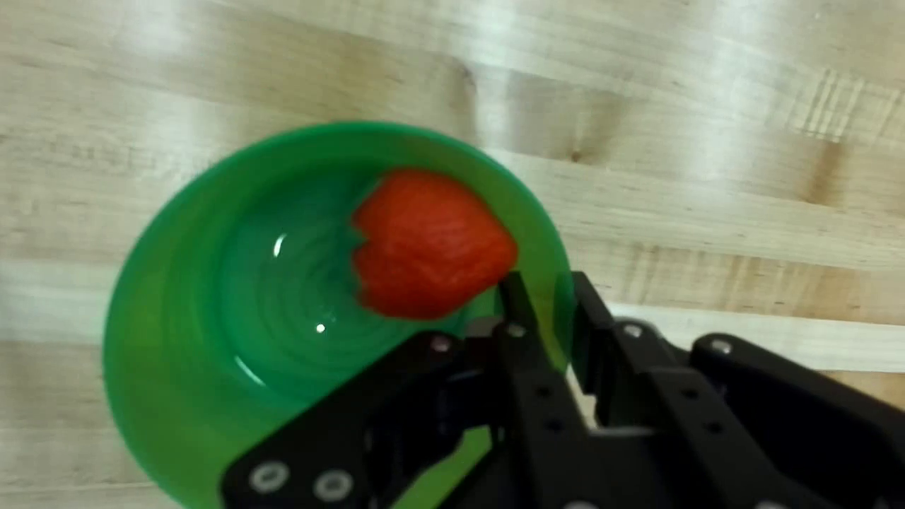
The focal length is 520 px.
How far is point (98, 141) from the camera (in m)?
0.14
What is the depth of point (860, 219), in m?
0.23
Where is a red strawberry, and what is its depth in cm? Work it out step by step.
Position in the image: (430, 244)
Edge pixels: (359, 294), (479, 198)
Span in pixels = √((479 - 359)² + (294 - 198)²) = 154 px
Physical span ≈ 4.4 cm
Distance from the camera = focal length × physical span / span in pixels = 520 × 4.4 / 154 = 14.9 cm
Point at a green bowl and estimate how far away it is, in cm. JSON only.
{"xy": [170, 367], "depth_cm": 14.5}
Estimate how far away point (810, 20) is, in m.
0.20
